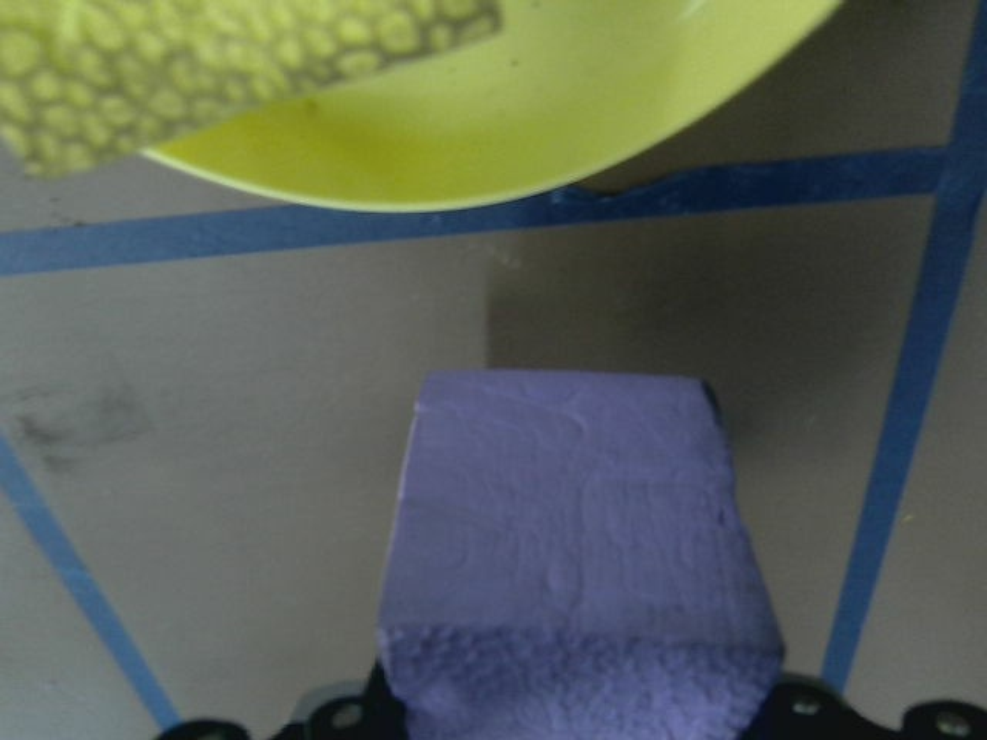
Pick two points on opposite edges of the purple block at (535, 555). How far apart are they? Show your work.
Actual size ≈ 5.3 cm
Edge pixels: (389, 555), (753, 555)
Size in pixels = 753 - 389 = 364 px
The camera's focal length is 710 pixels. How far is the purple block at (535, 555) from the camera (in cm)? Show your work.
Depth = focal length * actual size / size in pixels = 710 * 5.3 / 364 = 10.3 cm
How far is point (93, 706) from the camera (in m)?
0.259
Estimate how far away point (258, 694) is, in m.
0.252
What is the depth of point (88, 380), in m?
0.176
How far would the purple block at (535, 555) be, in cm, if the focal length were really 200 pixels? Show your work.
Depth = focal length * actual size / size in pixels = 200 * 5.3 / 364 = 2.9 cm
